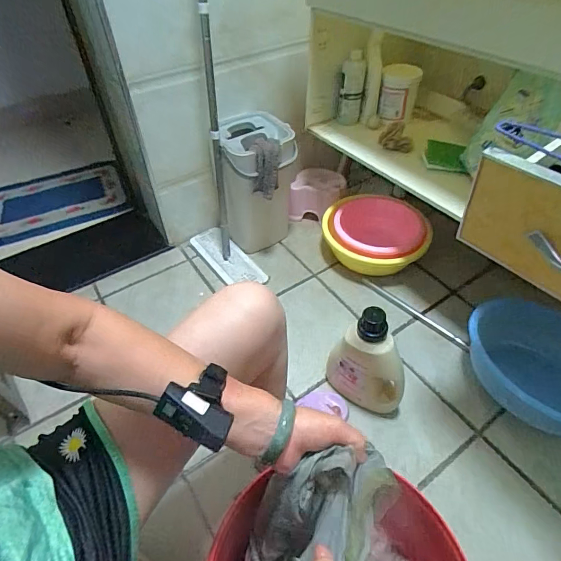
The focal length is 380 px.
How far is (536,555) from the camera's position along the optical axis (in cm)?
73.4

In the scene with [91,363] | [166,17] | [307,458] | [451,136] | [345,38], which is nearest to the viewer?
[91,363]

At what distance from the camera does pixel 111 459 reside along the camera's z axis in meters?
0.432

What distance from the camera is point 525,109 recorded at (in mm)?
790

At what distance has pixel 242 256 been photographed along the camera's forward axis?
1.264 meters

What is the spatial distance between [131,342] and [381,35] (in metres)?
0.916

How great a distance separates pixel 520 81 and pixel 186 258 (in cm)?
101.3

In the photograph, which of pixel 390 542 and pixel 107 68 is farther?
pixel 107 68

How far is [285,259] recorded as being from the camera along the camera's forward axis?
1288 mm

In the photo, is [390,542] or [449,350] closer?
[390,542]

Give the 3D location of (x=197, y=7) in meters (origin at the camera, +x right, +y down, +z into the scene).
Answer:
(-0.188, -0.615, 0.826)

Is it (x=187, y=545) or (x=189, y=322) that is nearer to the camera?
(x=189, y=322)

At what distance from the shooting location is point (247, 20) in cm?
98.5

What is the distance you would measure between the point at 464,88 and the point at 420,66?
6.73 inches

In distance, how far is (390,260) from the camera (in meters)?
1.117

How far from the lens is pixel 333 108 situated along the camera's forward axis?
1.110m

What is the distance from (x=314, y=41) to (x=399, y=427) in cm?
103.4

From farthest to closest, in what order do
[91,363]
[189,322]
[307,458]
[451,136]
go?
[451,136] → [189,322] → [307,458] → [91,363]

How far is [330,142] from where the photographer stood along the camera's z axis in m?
1.062

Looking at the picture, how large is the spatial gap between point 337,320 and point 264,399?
0.723m

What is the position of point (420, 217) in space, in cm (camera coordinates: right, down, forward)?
(46.2, -21.1, 126.0)

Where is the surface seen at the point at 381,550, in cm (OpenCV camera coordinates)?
(15.1, 40.7, 58.4)

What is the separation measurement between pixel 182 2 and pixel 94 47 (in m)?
0.273
